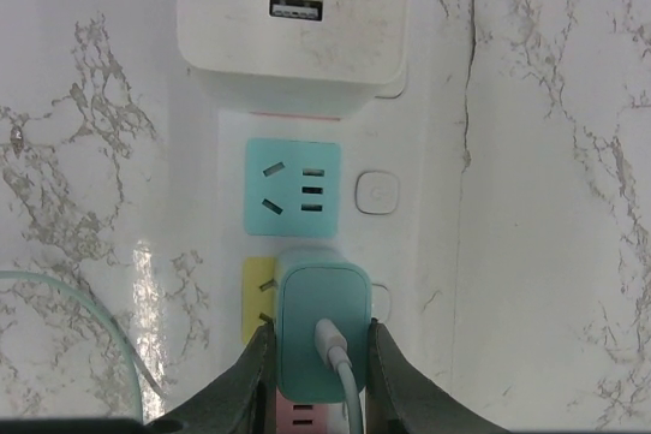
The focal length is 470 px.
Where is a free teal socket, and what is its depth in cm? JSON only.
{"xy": [291, 174], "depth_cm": 19.6}
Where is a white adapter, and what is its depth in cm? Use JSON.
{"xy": [302, 51], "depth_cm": 13.4}
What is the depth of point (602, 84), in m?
0.211
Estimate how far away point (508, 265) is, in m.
0.219
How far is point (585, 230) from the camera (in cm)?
22.2
